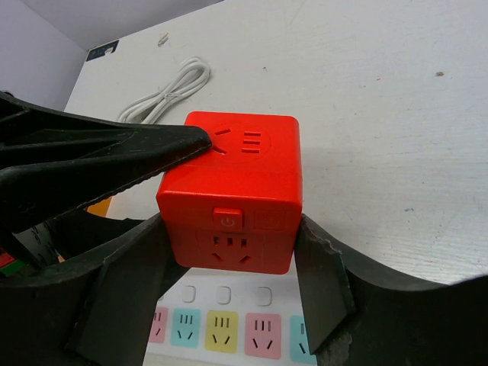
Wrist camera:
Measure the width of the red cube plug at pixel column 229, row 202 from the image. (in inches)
I'd say 2 in.
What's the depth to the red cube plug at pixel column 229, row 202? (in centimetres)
Somewhere near 12 cm.
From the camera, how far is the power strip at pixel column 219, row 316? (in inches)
Its depth is about 11 in.
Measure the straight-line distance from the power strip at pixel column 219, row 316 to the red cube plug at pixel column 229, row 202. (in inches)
About 8 in apart.
